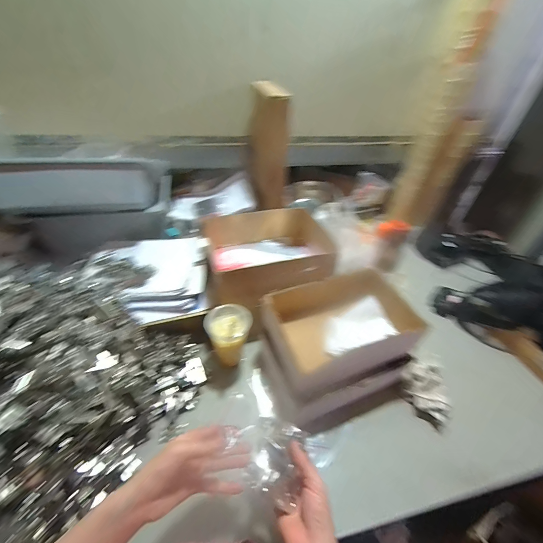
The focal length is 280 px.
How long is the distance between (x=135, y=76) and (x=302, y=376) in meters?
1.00

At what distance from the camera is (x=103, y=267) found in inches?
28.76

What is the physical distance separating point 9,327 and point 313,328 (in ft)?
2.02

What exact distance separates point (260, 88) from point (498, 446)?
3.286 ft

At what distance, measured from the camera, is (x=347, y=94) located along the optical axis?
1.01m

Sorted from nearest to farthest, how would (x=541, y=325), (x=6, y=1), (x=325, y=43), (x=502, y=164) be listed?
(x=6, y=1) → (x=541, y=325) → (x=325, y=43) → (x=502, y=164)

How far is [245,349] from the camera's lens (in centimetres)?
71.7

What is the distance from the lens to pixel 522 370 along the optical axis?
72.1 centimetres

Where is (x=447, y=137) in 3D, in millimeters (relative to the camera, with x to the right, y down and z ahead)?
(614, -469, 964)

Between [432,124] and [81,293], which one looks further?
[432,124]

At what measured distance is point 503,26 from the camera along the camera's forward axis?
2.907ft

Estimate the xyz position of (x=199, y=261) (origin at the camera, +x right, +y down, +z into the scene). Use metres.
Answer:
(-0.197, -0.028, 0.752)

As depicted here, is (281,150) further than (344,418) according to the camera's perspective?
Yes

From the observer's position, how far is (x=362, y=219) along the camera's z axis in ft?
3.69

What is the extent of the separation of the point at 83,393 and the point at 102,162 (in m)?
0.56

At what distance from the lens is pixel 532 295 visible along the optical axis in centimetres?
73.7

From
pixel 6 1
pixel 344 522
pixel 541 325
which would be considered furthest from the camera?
pixel 541 325

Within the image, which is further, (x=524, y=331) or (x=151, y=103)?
(x=151, y=103)

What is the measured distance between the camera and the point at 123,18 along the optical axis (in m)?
0.72

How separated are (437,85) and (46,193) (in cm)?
123.3

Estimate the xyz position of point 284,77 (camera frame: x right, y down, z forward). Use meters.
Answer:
(0.044, -0.675, 0.959)

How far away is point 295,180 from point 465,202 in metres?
0.91

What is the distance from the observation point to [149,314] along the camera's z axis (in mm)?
651
